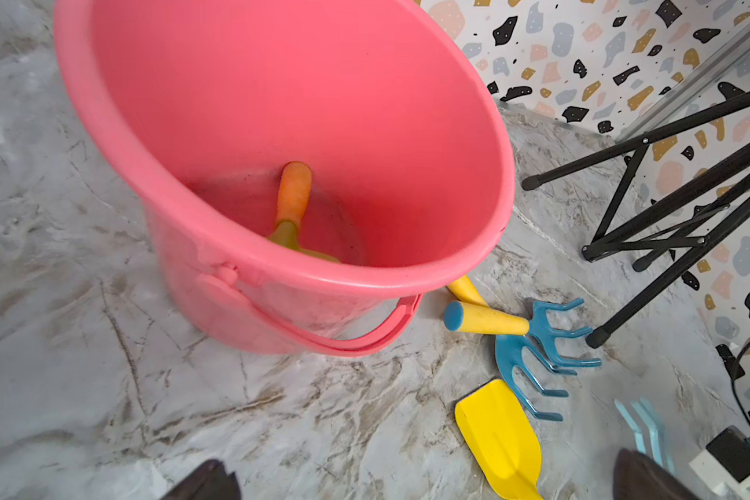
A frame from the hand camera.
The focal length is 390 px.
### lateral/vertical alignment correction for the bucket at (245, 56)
Roughly 11.6 cm left and 8.2 cm up.

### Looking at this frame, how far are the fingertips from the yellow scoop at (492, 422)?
Looks like 28.3 cm.

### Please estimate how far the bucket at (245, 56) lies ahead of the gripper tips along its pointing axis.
Around 21.4 cm to go.

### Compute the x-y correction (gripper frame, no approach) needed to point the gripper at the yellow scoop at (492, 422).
Go 6.1 cm right and 20.0 cm down.

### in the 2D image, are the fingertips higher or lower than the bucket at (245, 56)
In the 2D image, the fingertips appear lower than the bucket at (245, 56).

